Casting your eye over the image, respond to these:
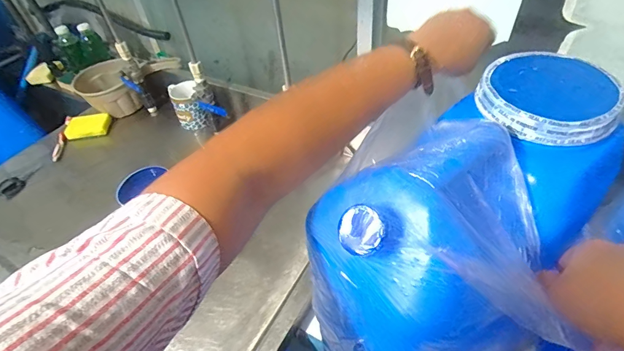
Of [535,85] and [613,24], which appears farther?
[613,24]

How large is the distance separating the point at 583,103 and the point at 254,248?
1.764 feet

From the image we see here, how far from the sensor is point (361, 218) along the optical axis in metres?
0.263

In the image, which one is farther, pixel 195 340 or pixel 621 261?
pixel 195 340

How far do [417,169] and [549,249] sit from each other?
0.508 feet

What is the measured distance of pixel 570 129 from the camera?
31.4 cm

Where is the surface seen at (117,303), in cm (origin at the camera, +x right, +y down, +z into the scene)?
(-10.6, 7.0, 19.8)

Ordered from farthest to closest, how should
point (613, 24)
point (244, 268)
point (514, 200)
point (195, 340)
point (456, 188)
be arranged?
point (244, 268) → point (195, 340) → point (613, 24) → point (514, 200) → point (456, 188)

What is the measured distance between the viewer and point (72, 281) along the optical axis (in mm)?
195

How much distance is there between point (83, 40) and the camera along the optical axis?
41.49 inches

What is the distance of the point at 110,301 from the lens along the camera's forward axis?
0.197 m

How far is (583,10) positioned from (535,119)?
306mm

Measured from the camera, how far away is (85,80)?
1.035 m

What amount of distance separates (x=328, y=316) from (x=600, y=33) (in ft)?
1.730

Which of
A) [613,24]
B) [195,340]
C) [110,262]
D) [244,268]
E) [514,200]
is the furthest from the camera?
[244,268]

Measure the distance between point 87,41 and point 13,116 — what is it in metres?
0.366

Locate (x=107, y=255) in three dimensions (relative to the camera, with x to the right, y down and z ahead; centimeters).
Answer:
(-11.7, 4.6, 20.9)

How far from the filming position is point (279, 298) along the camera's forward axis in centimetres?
62.5

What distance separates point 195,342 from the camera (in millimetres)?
589

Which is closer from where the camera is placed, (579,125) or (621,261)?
(621,261)

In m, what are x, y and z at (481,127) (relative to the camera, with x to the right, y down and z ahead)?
(0.146, -0.041, 0.314)

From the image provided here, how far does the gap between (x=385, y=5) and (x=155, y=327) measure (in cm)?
61.1

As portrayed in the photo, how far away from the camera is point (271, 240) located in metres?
0.686
